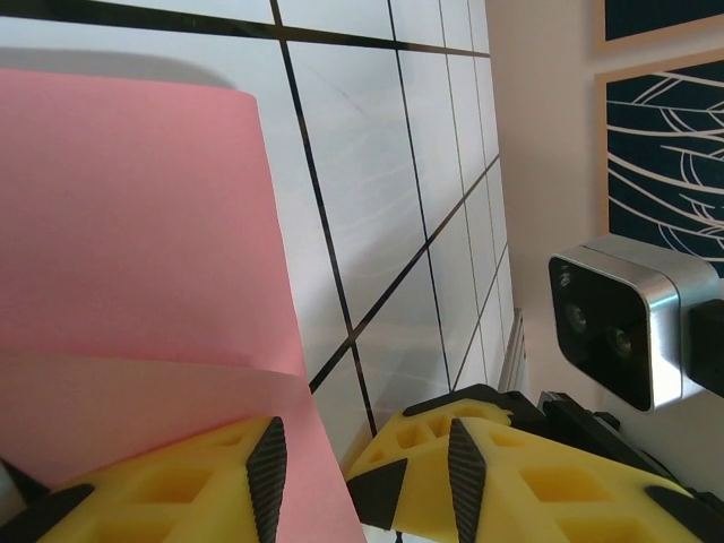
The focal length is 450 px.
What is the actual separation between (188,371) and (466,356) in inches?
10.17

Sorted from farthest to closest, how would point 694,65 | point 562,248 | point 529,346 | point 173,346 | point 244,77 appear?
point 529,346, point 562,248, point 694,65, point 244,77, point 173,346

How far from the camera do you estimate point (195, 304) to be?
9.6 centimetres

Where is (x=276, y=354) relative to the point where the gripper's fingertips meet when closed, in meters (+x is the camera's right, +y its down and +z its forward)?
(-0.024, -0.013, 0.026)

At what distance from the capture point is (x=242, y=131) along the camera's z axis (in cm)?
11.1

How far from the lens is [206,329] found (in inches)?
3.86

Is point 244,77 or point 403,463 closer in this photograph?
point 244,77

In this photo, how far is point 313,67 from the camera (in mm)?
143

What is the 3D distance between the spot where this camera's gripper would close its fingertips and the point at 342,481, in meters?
0.05

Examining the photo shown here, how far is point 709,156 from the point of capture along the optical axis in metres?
0.47

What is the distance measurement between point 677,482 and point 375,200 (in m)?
0.14

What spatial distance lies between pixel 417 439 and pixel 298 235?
0.09 meters

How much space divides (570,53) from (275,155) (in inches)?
18.72

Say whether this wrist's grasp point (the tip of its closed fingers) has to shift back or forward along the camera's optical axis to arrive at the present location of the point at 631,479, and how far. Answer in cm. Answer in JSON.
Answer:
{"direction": "back", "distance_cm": 2.9}

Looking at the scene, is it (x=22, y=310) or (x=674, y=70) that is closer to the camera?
(x=22, y=310)

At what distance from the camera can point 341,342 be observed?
15.4cm

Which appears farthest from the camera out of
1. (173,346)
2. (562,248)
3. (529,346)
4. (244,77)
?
(529,346)

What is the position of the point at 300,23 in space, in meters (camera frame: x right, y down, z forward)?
(-0.018, -0.078, 0.137)

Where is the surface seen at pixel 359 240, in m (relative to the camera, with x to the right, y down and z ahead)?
(0.000, -0.013, 0.169)

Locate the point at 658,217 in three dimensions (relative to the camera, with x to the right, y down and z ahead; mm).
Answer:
(345, -65, 511)

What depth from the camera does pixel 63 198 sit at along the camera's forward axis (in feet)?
0.24

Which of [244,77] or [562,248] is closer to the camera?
[244,77]

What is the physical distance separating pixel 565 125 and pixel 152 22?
0.51 metres

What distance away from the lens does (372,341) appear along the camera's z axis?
0.581 ft

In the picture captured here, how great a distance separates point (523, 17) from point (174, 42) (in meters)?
0.49

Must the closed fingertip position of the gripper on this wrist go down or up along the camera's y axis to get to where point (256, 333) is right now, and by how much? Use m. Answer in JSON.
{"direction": "up", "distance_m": 0.019}

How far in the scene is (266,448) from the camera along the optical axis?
8.3 centimetres
